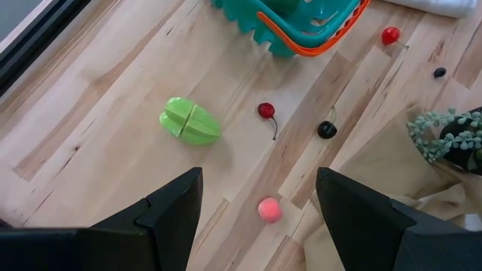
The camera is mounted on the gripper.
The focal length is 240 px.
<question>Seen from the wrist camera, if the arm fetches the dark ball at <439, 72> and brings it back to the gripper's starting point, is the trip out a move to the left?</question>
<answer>no</answer>
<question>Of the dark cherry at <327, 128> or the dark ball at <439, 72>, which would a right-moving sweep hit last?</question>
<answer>the dark ball</answer>
